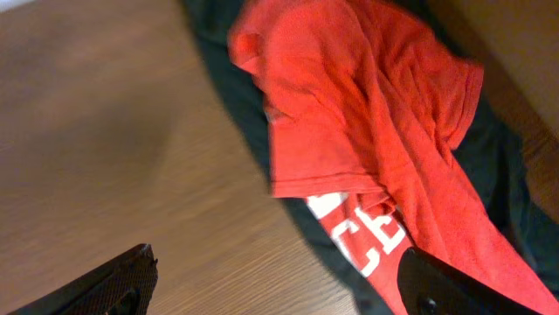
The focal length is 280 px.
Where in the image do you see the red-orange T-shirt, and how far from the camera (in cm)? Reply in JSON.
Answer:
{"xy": [367, 115], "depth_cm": 29.2}

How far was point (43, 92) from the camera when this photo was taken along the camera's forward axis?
28.8cm

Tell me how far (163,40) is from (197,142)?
126mm

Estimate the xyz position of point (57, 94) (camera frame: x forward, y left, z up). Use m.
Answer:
(0.289, 0.226, 0.063)

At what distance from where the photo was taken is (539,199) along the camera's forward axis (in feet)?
1.00

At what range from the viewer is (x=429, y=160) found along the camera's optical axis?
285 mm

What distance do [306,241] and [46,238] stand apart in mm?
240

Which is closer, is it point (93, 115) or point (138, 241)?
point (138, 241)

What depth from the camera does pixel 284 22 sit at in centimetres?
29.1

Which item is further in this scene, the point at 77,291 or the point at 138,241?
the point at 138,241

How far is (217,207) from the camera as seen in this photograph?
0.28 meters

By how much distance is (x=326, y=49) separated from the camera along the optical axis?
295mm

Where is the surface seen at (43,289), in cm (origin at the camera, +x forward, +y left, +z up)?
(24.7, 20.5, -11.6)

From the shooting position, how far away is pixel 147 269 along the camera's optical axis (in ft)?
0.29

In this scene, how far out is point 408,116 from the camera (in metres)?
0.29

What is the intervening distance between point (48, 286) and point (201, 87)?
230mm

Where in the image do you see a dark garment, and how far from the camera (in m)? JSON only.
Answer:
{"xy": [219, 61], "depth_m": 0.306}

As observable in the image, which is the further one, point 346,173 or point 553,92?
point 553,92

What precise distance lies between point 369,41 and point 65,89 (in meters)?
0.33
